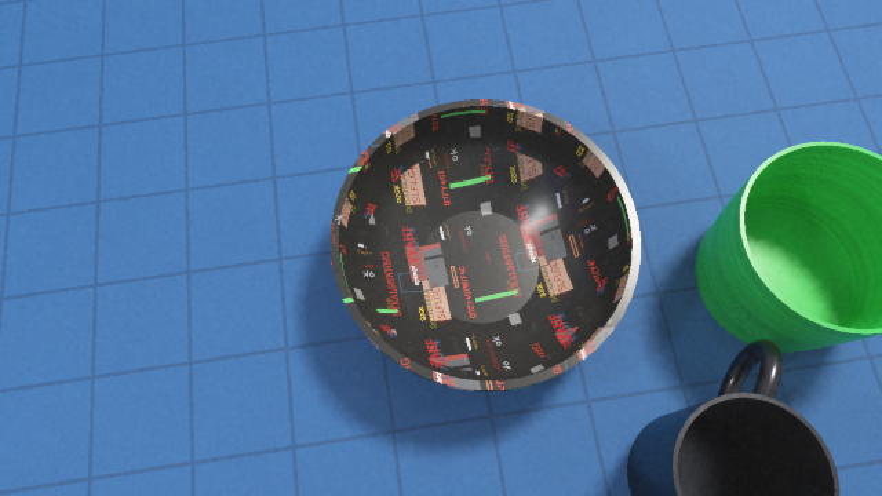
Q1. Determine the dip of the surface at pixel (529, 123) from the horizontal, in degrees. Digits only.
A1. 83

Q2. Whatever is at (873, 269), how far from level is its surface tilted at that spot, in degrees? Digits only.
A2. 85

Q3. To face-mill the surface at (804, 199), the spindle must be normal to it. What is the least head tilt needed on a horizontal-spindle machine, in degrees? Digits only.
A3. 6

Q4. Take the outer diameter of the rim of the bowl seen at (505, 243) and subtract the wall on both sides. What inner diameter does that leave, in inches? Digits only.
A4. 6.1

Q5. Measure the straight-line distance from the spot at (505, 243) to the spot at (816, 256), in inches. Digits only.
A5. 7.4

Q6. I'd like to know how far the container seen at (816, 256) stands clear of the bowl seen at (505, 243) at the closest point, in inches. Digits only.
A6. 1.7

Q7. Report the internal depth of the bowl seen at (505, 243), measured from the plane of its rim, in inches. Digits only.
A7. 2.1

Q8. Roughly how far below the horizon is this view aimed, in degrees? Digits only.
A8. 70

